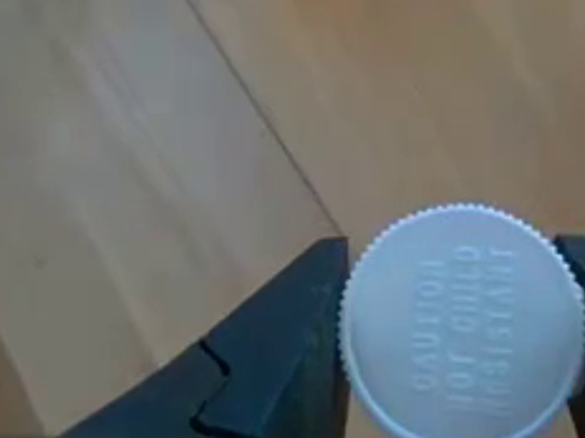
Length of the straight line joining the white-capped bottle located at 465,325 and the point at 170,429? Roughly is fine.
35 mm.
For this image, is the camera closer to the white-capped bottle located at 465,325 or not, when compared with the point at 170,429?
No.
What's the camera's distance to the point at 321,406? Roughly is fine.
84 mm.
Please report the distance between the lens and the point at 119,61. Roughly is fine.
340 mm.
Could you estimate how far the point at 84,255 is from the camera? Roughly is fine.
322 mm.
How far back from the lens is the point at 167,99? Roughly is fine.
333 mm.
